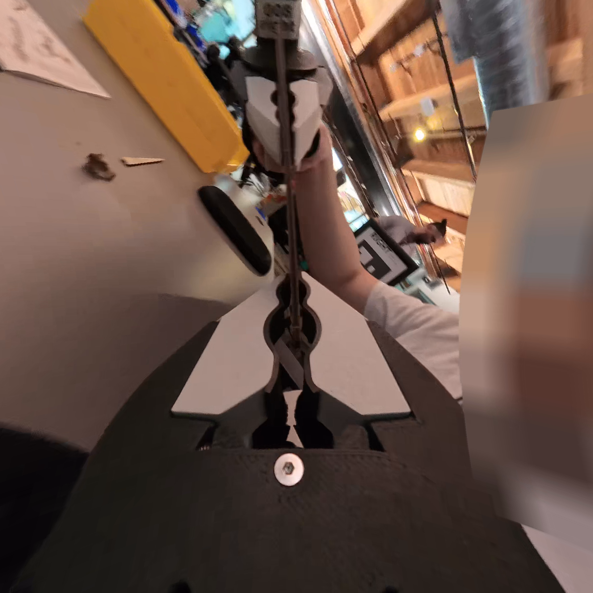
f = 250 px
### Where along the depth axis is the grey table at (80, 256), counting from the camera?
6.2 inches

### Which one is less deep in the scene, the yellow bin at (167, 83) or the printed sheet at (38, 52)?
the printed sheet

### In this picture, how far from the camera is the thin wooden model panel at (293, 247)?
4.9 inches

